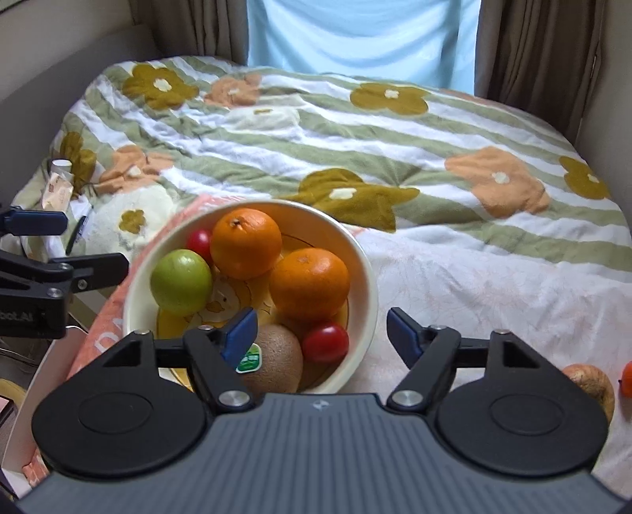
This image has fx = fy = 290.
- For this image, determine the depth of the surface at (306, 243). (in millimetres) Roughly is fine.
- About 263 mm.
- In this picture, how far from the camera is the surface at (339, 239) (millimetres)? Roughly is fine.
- About 241 mm.
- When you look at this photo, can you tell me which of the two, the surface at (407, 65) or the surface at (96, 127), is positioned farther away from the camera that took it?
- The surface at (407, 65).
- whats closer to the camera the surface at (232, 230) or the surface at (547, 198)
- The surface at (232, 230).
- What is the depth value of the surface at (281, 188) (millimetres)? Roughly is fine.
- About 643 mm.
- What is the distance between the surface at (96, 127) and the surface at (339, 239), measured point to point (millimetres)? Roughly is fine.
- About 992 mm.
